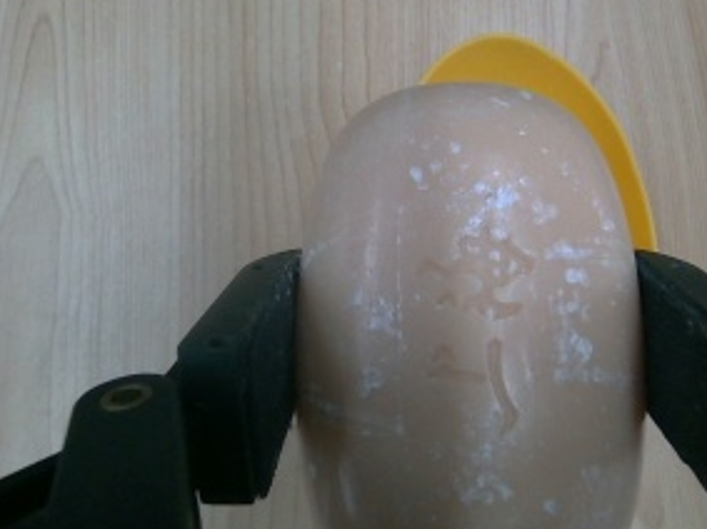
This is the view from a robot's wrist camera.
Prompt: Is the separation between the point at (143, 210) and the camera under 10 centimetres?
Response: no

Prompt: I want to know how far the point at (553, 148) is from the camera. Give it in centimeters.
Response: 7.5 centimetres

Prompt: Check which of the point at (630, 485) and the point at (228, 170) is farther from the camera.
Response: the point at (228, 170)

